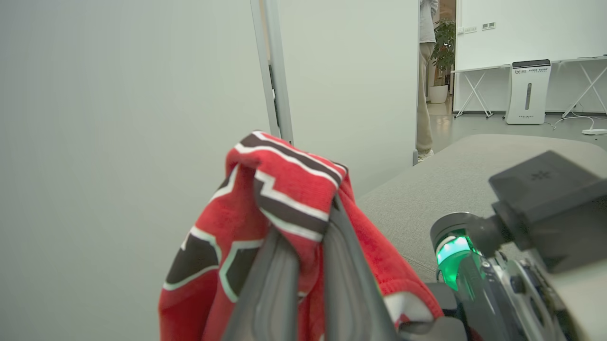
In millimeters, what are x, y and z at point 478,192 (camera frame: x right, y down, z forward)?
(420, 71, 551)

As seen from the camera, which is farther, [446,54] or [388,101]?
[446,54]

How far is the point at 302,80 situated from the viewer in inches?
29.72

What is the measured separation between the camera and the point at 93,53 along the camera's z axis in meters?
0.409

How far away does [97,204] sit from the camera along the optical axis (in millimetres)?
447

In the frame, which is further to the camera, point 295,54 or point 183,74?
point 295,54

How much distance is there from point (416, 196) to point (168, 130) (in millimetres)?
613

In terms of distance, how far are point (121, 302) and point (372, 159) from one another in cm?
99.9

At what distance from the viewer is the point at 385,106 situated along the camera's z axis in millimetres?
1109

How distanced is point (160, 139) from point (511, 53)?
4.081 m

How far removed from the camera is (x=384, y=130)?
1.135 m

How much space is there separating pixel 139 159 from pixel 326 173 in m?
0.543

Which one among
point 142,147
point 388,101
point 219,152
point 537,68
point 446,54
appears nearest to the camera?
point 142,147

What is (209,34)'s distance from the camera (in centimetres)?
54.5

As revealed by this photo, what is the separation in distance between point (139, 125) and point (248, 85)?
0.924ft

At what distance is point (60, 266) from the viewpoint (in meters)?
0.416

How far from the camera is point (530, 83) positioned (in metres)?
2.627

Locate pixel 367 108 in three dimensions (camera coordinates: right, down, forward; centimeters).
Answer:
(27.8, -24.0, 101.5)

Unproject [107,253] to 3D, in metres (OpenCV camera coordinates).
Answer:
(-0.412, 0.190, 0.468)

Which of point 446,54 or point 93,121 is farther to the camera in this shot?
point 446,54

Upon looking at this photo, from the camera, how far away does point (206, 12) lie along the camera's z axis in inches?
20.91

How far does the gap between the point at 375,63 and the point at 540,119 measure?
302.7 centimetres

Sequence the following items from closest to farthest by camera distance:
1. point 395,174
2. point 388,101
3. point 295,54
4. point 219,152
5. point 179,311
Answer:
point 179,311, point 219,152, point 295,54, point 388,101, point 395,174
